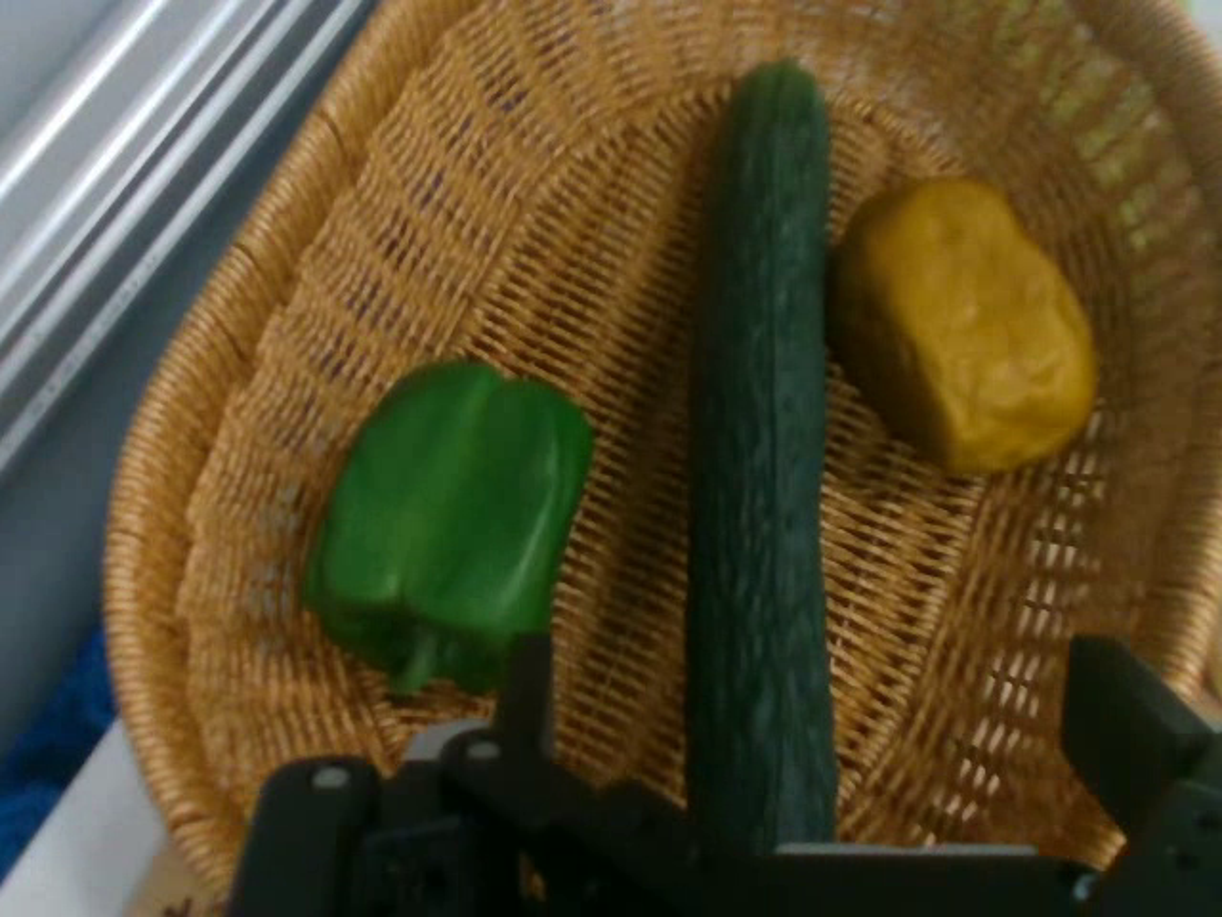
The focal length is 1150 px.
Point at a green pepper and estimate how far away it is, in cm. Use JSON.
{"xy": [440, 549], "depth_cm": 28.0}
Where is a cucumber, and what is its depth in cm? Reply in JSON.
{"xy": [760, 749], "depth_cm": 26.5}
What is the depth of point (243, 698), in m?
0.31
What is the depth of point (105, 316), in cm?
48.4
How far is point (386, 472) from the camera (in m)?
0.29
